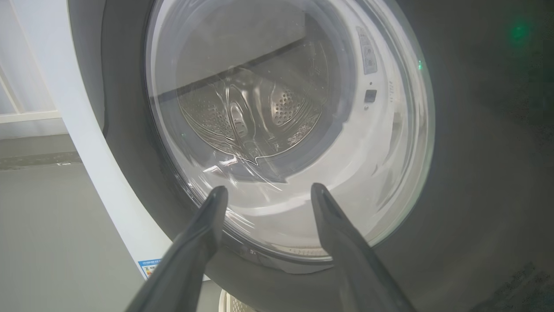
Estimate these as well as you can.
For this image, is the camera closer to the point at [104, 256] or not, when compared with the point at [56, 71]? (yes/no) Answer: no
How far is the point at [159, 169] from where the picture was taken? (in cm) Leave out the unit. Answer: 31.6
If I drew a straight line from the point at [104, 256] to the point at [114, 177], how long would it be? (in cm) Leave out the unit. Answer: 39.8
